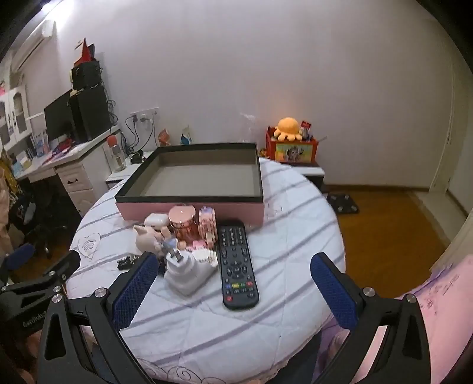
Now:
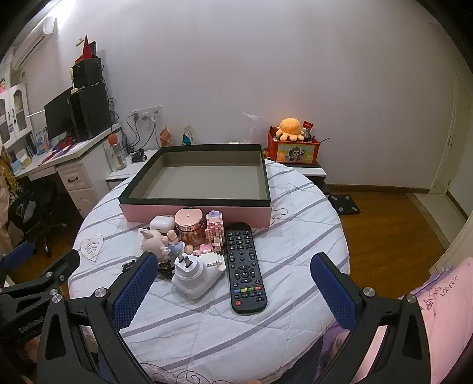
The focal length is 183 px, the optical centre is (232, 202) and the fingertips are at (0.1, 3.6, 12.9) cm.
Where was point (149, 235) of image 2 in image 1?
[143, 231]
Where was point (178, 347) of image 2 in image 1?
[168, 342]
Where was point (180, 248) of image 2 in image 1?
[173, 244]
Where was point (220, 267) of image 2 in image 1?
[213, 263]
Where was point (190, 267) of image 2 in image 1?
[181, 262]
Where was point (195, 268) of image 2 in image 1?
[186, 263]
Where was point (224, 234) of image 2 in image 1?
[216, 231]
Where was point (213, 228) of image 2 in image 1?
[205, 224]
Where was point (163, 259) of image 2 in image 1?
[156, 255]
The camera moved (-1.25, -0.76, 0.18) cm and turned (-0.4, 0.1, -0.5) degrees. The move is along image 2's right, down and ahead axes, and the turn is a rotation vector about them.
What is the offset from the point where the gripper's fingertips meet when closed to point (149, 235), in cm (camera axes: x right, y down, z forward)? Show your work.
Same point in image 1: (143, 231)
Lens distortion: small
Without the rotation = (143, 231) rotated by (0.4, -0.1, 0.5) degrees = (142, 229)
Parallax in x = 142 − 149 = -7 px, too small to triangulate
Estimated depth ≈ 23.3 cm
Right of the camera ≈ -11.6 cm
Down from the camera ≈ 4.6 cm
From the fingertips = (right, down, depth) − fingertips = (-11.6, 4.6, 23.3) − (0.1, 3.6, 12.9) = (-11.7, 1.0, 10.4) cm
Would closing now pinch that exact spot? no
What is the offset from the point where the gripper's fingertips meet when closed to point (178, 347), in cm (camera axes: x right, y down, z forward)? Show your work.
Same point in image 1: (168, 342)
Lens distortion: too large to triangulate
Estimated depth ≈ 16.0 cm
Right of the camera ≈ -6.6 cm
Down from the camera ≈ 17.3 cm
From the fingertips = (right, down, depth) − fingertips = (-6.6, 17.3, 16.0) − (0.1, 3.6, 12.9) = (-6.7, 13.7, 3.1) cm
Would closing now pinch that exact spot? no
